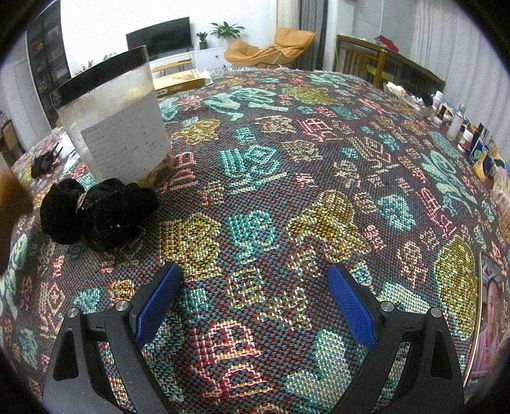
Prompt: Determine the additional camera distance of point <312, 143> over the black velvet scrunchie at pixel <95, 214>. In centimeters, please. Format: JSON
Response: {"value_cm": 9.6}

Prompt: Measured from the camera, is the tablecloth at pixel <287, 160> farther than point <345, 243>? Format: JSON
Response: {"value": true}

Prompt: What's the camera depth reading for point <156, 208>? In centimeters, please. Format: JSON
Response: {"value_cm": 13.4}

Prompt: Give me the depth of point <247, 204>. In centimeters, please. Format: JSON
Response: {"value_cm": 14.7}

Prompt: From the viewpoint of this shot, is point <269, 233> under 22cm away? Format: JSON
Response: {"value": true}

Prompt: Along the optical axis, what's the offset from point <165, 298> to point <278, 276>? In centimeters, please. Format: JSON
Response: {"value_cm": 2.7}

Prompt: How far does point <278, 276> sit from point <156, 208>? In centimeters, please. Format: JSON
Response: {"value_cm": 9.8}

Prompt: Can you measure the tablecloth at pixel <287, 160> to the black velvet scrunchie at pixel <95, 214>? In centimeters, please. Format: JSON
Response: {"value_cm": 16.5}

